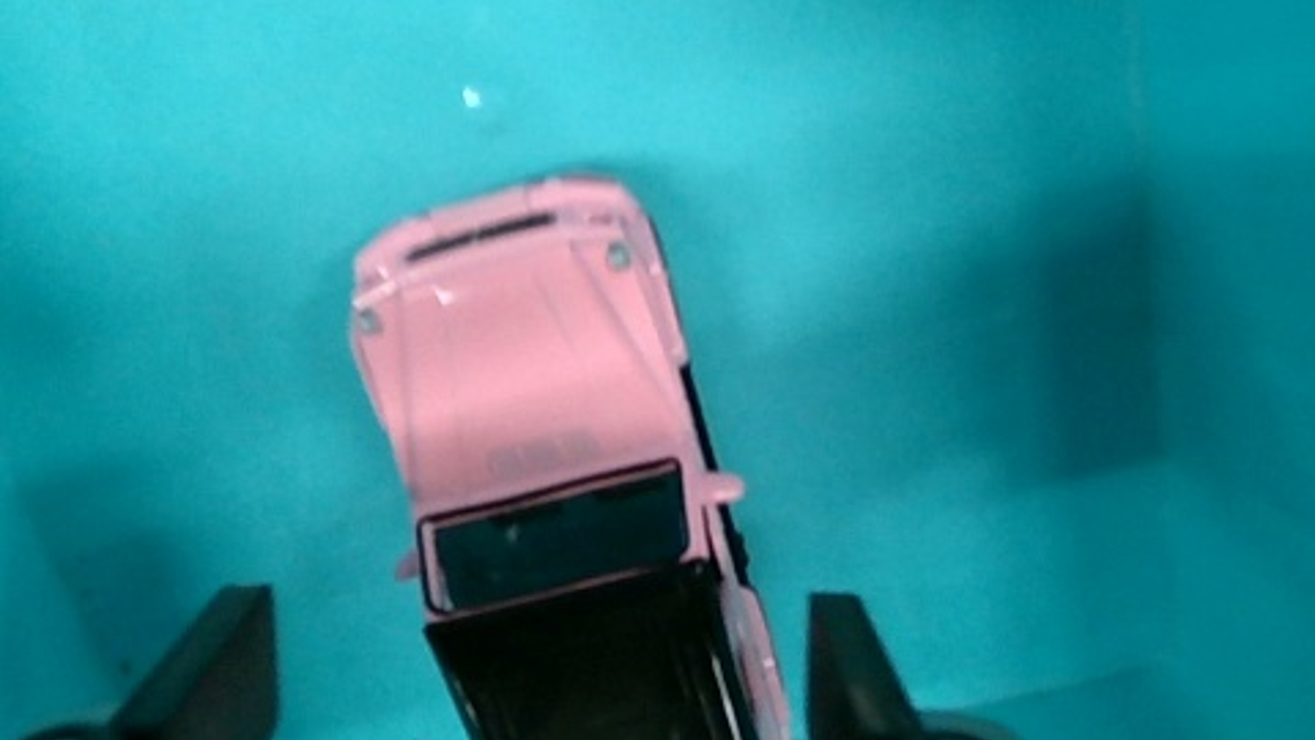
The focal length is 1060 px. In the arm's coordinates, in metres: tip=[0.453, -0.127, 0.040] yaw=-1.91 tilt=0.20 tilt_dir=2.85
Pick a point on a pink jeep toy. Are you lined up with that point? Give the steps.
Pink jeep toy: pixel (598, 634)
Spot straight below the gripper: (550, 628)
Gap right in the picture ≈ 0.007 m
Gap up in the picture ≈ 0.001 m
Picture right, in the arm's axes = (cos(yaw), sin(yaw)) = (cos(-1.91), sin(-1.91)) = (-0.333, -0.943)
Picture up, in the arm's axes = (-sin(yaw), cos(yaw)) = (0.943, -0.333)
Move = gap right * picture right + gap up * picture up = 0.007 * (-0.333, -0.943) + 0.001 * (0.943, -0.333) = (-0.001, -0.007) m
Target = tip + move = (0.453, -0.127) + (-0.001, -0.007) = (0.452, -0.134) m
Length of the move = sqrt((-0.001)^2 + (-0.007)^2) = 0.007 m
Lined up (within 0.02 m)? 0.007 < 0.02, so yes
